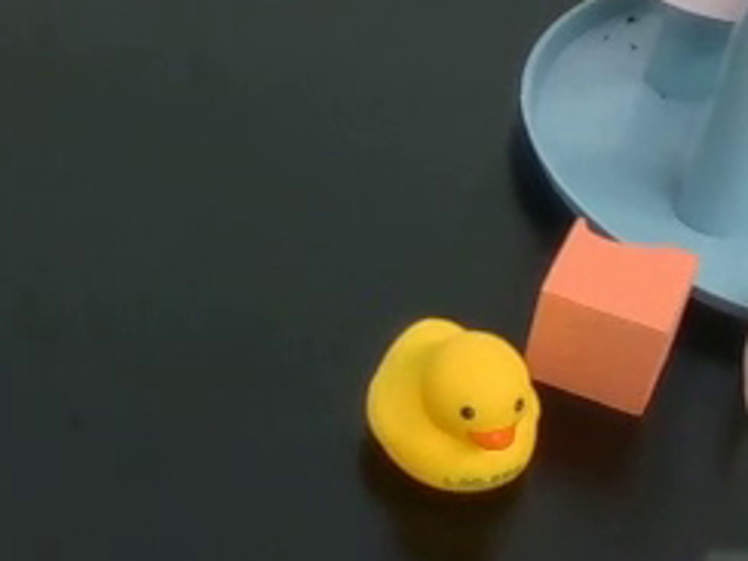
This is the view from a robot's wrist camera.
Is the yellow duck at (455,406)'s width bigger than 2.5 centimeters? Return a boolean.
True
